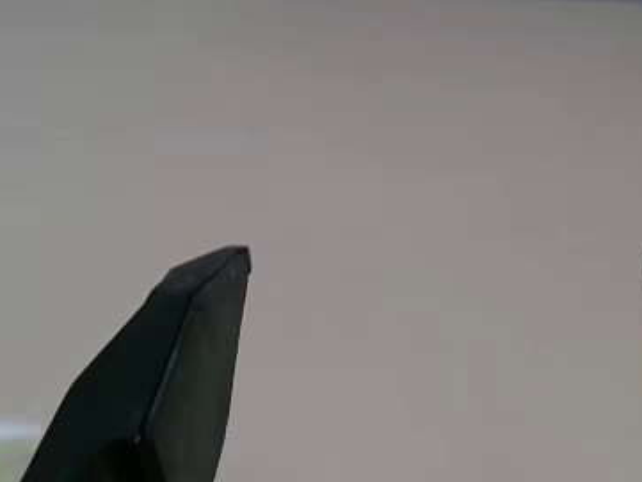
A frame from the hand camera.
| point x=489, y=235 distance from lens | 15.2in. |
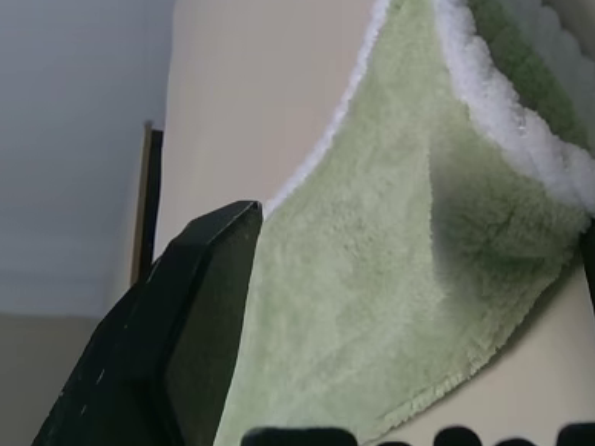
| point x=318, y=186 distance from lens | 8.1in. |
